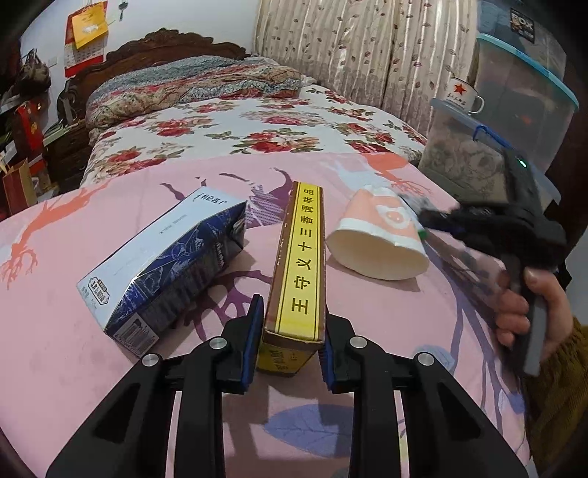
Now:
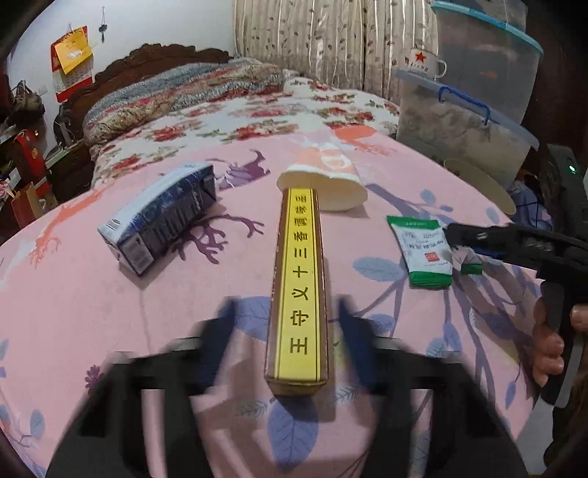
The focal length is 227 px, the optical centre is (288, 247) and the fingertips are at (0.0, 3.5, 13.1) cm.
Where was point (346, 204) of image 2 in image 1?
[402, 275]
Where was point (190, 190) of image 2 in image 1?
[213, 242]
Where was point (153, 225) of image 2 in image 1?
[158, 300]
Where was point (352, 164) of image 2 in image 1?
[411, 221]
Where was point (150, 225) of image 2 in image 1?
[154, 300]
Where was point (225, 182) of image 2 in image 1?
[249, 215]
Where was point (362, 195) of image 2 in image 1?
[422, 267]
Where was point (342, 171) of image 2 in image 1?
[405, 235]
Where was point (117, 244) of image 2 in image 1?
[107, 330]
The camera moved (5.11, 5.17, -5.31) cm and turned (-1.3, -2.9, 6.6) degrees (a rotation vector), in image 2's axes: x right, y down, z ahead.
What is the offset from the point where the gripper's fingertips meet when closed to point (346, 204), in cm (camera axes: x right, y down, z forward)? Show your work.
Same point in image 1: (402, 275)
Lens distortion: too large to triangulate
Depth by eye ≈ 22.8 cm
Right of the camera ≈ 6.1 cm
Down from the camera ≈ -4.4 cm
From the fingertips = (right, down, depth) - fingertips = (6.1, -4.4, 22.8) - (0.0, 3.5, 13.1) = (6.1, -7.9, 9.7) cm
Is that point where the fingertips would close? no
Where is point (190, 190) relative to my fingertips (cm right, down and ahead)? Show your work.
Same point in image 1: (213, 242)
Lens distortion: too large to triangulate
Depth by eye ≈ 19.2 cm
Right of the camera ≈ -9.0 cm
Down from the camera ≈ -5.3 cm
From the fingertips = (right, down, depth) - fingertips = (-9.0, -5.3, 19.2) - (0.0, 3.5, 13.1) = (-9.0, -8.8, 6.1) cm
Is that point where the fingertips would close? no
